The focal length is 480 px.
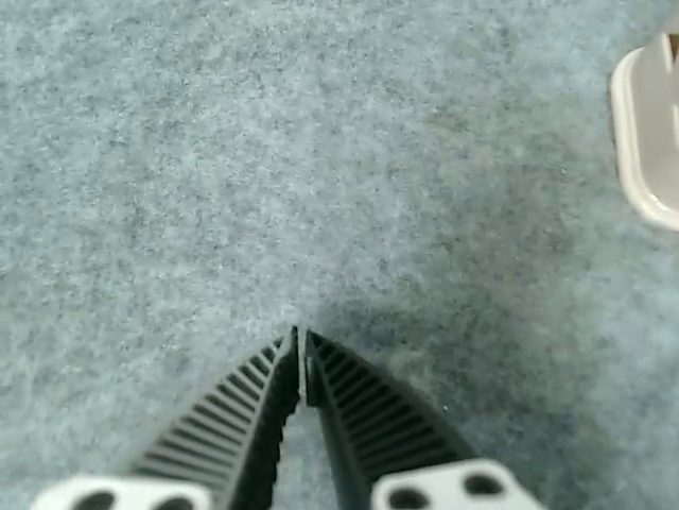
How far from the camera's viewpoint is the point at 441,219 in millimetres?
169

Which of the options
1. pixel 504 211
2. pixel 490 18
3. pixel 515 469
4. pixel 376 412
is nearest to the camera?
pixel 376 412

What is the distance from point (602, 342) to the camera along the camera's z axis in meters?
0.155

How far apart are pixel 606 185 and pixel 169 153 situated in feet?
0.521

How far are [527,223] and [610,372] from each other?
5.4 centimetres

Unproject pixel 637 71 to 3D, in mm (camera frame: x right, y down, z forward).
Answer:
(112, -69, 180)

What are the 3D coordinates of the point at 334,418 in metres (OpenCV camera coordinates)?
(-0.001, 0.032, 0.095)

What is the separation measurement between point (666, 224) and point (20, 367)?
0.731 ft

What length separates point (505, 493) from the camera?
0.070 metres

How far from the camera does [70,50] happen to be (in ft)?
0.633

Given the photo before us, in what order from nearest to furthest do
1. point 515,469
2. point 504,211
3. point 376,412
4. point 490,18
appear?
point 376,412 < point 515,469 < point 504,211 < point 490,18

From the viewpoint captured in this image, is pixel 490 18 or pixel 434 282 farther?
pixel 490 18

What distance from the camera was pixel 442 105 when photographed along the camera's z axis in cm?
18.1

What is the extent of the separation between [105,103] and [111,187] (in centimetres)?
3.6

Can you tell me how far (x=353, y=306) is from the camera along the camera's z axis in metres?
0.161

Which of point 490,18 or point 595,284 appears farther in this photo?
point 490,18

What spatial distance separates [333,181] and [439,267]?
4.9 centimetres

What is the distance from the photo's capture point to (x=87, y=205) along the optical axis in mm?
174

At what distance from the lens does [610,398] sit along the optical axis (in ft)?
0.494

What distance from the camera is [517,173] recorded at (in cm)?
17.3

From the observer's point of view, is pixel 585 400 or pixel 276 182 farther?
pixel 276 182

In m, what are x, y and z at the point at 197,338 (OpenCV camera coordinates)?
(-0.046, 0.027, 0.159)

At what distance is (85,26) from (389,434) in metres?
0.201
